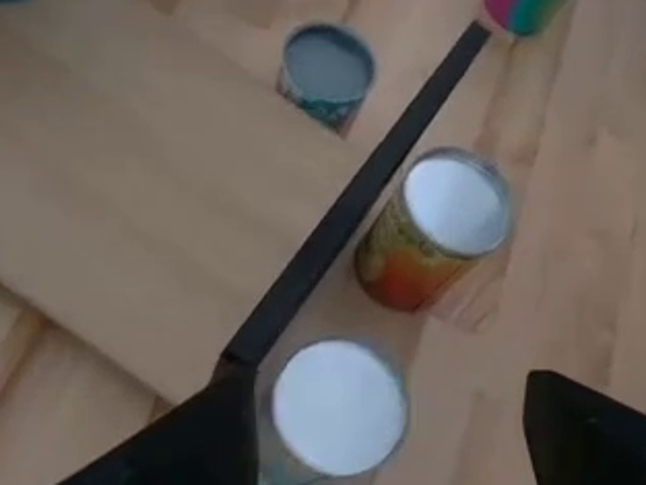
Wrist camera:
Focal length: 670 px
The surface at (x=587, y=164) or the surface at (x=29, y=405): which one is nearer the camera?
the surface at (x=29, y=405)

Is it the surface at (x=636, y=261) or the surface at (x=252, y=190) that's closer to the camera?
the surface at (x=252, y=190)

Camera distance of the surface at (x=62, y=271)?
approx. 36.0 centimeters

